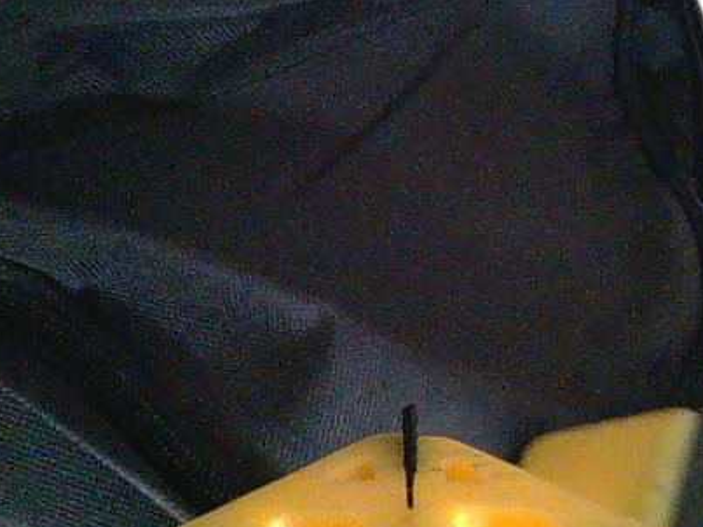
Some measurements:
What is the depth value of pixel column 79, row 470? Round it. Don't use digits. Five inches.
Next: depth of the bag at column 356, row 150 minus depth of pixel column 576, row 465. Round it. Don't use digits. Three inches.
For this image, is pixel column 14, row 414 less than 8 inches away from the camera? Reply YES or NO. YES.
